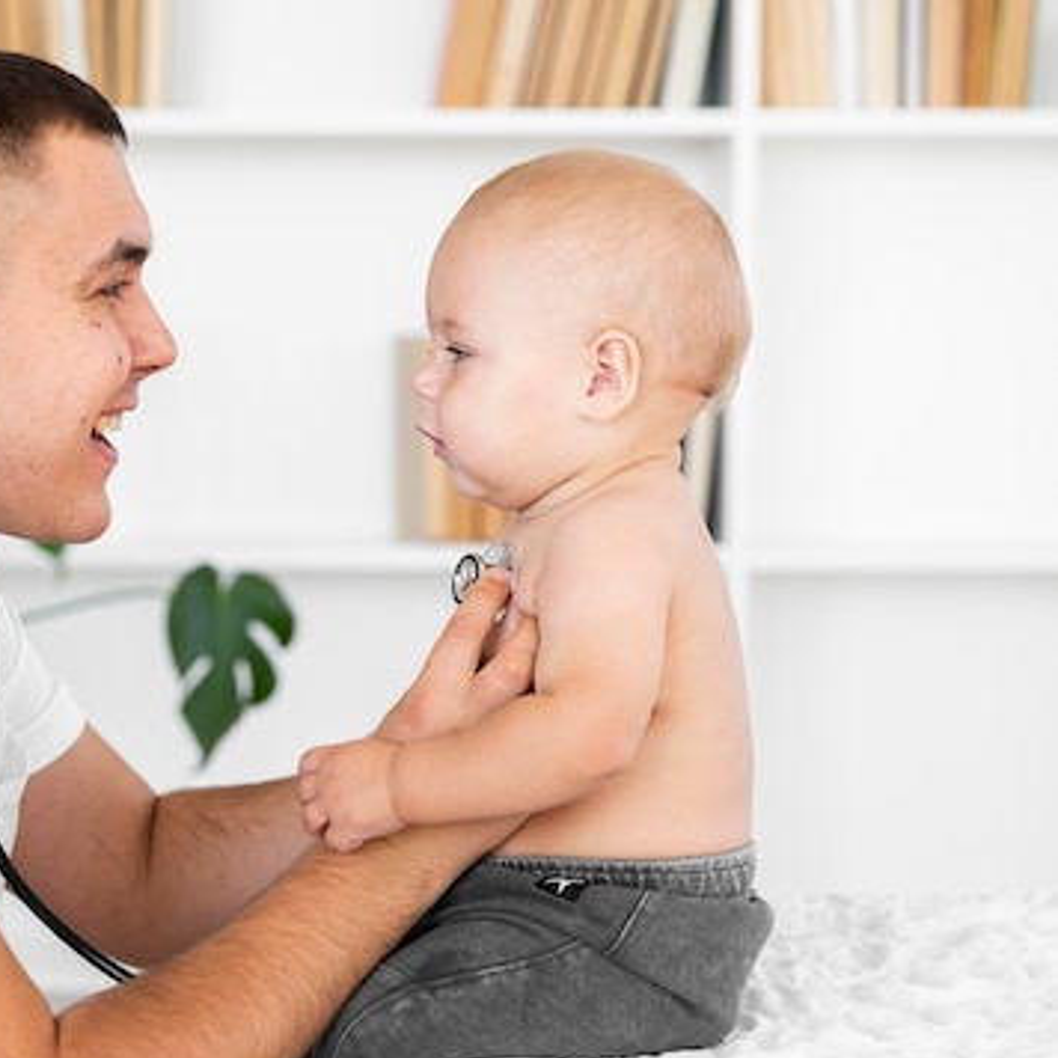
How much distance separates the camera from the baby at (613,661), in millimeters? Roughly 1822 mm.
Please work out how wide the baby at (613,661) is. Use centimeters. I'd say 20.5 cm.
